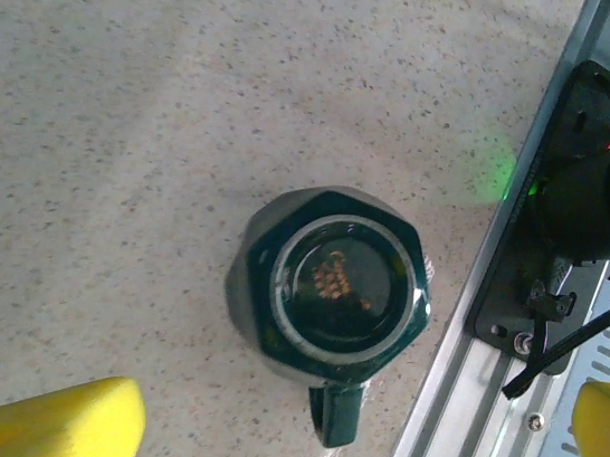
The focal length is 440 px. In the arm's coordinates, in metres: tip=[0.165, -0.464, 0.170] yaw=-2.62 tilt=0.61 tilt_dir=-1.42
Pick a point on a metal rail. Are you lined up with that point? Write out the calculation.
Metal rail: at (463, 420)
Spot straight below the gripper: (324, 364)
Error right in the image ~ 0.103 m
Error up in the image ~ -0.057 m
Image right, in the arm's axes = (cos(yaw), sin(yaw)) = (cos(-2.62), sin(-2.62)) = (-0.867, -0.498)
Image up, in the arm's axes = (-sin(yaw), cos(yaw)) = (0.498, -0.867)
Move = error right * image right + error up * image up = 0.103 * (-0.867, -0.498) + (-0.057) * (0.498, -0.867) = (-0.118, -0.002) m
Target = tip + move = (0.165, -0.464) + (-0.118, -0.002) = (0.047, -0.466) m
Distance to move = sqrt((-0.118)**2 + (-0.002)**2) = 0.118 m
Lined up (within 0.02 m)? 0.118 >= 0.02, so no
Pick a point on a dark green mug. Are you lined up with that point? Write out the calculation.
Dark green mug: at (335, 283)
Spot straight below the gripper: (324, 364)
Error right in the image ~ 0.003 m
Error up in the image ~ 0.026 m
Image right, in the arm's axes = (cos(yaw), sin(yaw)) = (cos(-2.62), sin(-2.62)) = (-0.867, -0.498)
Image up, in the arm's axes = (-sin(yaw), cos(yaw)) = (0.498, -0.867)
Move = error right * image right + error up * image up = 0.003 * (-0.867, -0.498) + 0.026 * (0.498, -0.867) = (0.010, -0.024) m
Target = tip + move = (0.165, -0.464) + (0.010, -0.024) = (0.175, -0.488) m
Distance to move = sqrt(0.010**2 + (-0.024)**2) = 0.026 m
Lined up (within 0.02 m)? 0.026 >= 0.02, so no
